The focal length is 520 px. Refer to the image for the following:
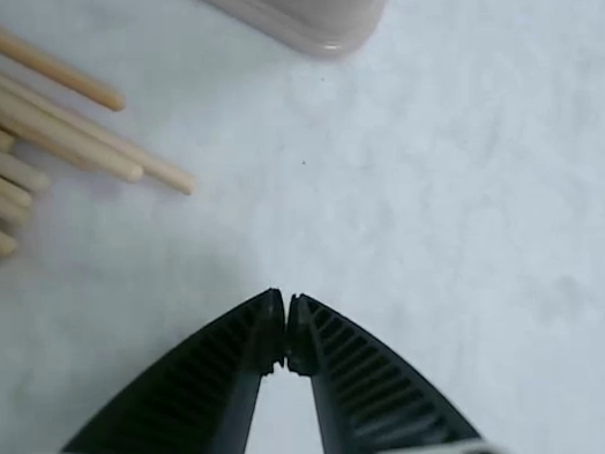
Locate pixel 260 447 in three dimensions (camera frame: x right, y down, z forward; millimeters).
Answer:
(-13, 69, 163)

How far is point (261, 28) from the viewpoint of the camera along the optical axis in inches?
7.03

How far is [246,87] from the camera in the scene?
17.6cm

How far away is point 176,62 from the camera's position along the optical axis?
0.17 meters

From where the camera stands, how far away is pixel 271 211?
0.17 metres

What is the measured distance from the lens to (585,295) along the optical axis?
20.0cm

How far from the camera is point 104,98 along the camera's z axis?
0.16m

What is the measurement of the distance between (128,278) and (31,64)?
0.07 m

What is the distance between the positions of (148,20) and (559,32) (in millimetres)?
161

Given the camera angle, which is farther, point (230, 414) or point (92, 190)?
point (92, 190)

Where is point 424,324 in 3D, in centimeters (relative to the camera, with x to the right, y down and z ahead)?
(4.3, 3.4, 18.2)

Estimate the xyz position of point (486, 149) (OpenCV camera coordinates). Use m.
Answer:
(0.070, -0.030, 0.198)

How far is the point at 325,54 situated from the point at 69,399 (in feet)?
0.45

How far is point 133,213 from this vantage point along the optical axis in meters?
0.16

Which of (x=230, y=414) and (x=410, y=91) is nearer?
(x=230, y=414)

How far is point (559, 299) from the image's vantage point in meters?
0.20

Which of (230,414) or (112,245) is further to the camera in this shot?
(112,245)

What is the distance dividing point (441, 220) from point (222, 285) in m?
0.08

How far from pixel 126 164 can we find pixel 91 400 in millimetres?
68

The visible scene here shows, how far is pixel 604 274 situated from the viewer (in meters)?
0.20
